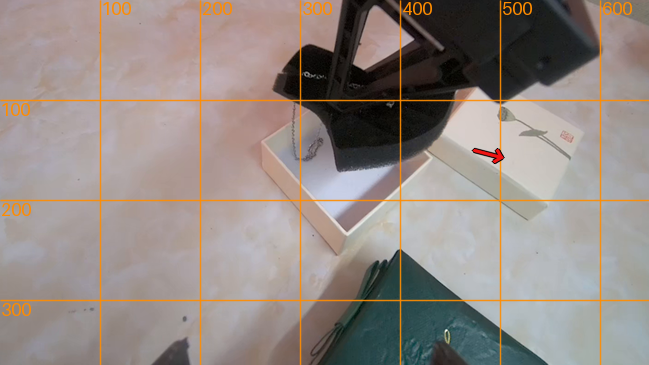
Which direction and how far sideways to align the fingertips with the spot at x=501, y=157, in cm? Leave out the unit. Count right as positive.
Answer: 14.0
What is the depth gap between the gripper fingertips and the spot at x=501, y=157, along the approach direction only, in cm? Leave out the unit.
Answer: 14.8
